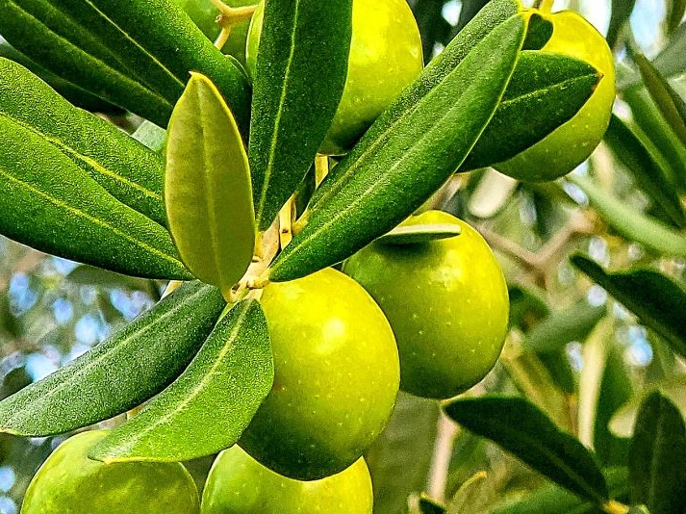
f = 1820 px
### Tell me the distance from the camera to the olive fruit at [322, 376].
about 20.4 centimetres

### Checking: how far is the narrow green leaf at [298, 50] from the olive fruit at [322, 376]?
about 3.7 centimetres

